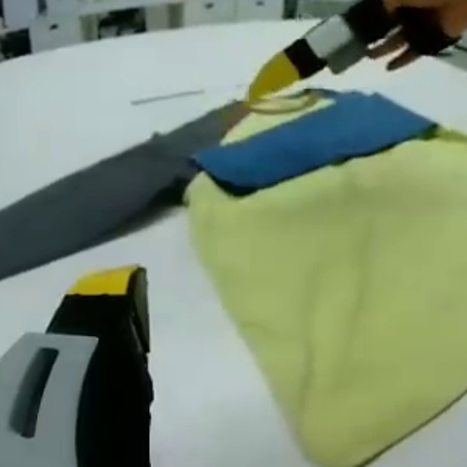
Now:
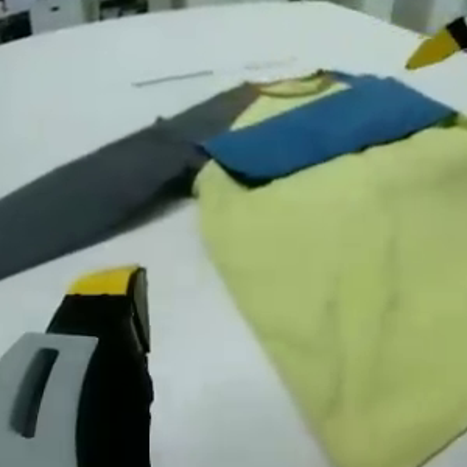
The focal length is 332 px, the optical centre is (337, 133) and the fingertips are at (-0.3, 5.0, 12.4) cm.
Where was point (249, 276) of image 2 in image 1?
[236, 278]
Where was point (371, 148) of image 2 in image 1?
[352, 160]
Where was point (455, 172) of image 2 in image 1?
[432, 181]
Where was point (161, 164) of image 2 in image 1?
[155, 175]
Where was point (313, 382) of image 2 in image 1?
[292, 377]
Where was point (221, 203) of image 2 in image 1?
[210, 210]
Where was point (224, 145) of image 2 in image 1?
[215, 158]
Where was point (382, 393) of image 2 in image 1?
[354, 387]
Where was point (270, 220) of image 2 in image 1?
[255, 226]
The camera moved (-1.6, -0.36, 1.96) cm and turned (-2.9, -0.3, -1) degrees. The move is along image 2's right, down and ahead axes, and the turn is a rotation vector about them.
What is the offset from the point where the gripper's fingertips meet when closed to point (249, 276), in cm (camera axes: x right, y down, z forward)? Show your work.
Match in image 1: (236, 278)
Lens distortion: too large to triangulate
Estimated depth ≈ 19.1 cm
Right of the camera ≈ -5.6 cm
Down from the camera ≈ 9.1 cm
Offset = (right, down, depth) - fingertips = (-5.6, 9.1, 19.1) - (-0.3, 5.0, 12.4) = (-5.3, 4.1, 6.7) cm
Between the fingers? no
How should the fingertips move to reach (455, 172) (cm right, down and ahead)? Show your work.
Match in image 1: (432, 181)
Lens distortion: too large to triangulate
Estimated depth ≈ 31.9 cm
Right of the camera ≈ 11.9 cm
Down from the camera ≈ 3.9 cm
Offset = (right, down, depth) - fingertips = (11.9, 3.9, 31.9) - (-0.3, 5.0, 12.4) = (12.2, -1.1, 19.5) cm
Between the fingers? no
